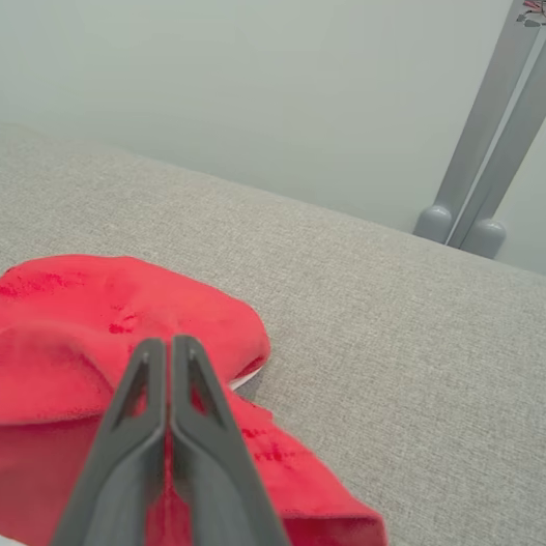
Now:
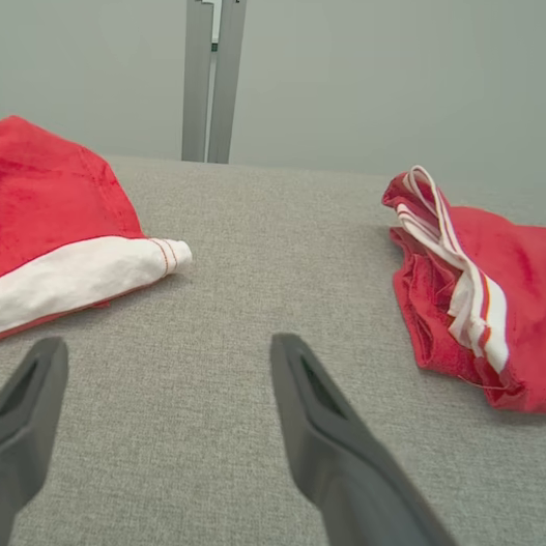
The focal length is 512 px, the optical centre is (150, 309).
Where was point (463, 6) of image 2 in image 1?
out of view
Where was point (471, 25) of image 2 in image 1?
out of view
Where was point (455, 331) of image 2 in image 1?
out of view
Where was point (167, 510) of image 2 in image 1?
out of view
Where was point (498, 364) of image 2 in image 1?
out of view
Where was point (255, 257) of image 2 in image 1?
[524, 496]
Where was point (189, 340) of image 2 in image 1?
out of view
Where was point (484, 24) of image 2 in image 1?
out of view
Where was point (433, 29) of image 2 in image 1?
out of view
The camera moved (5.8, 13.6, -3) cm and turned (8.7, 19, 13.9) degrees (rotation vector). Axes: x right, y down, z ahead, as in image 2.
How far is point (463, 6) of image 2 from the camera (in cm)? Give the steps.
In image 1: out of view, so can't triangulate
Estimated depth: about 62.7 cm
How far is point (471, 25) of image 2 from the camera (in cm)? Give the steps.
In image 1: out of view, so can't triangulate
Estimated depth: about 63.8 cm
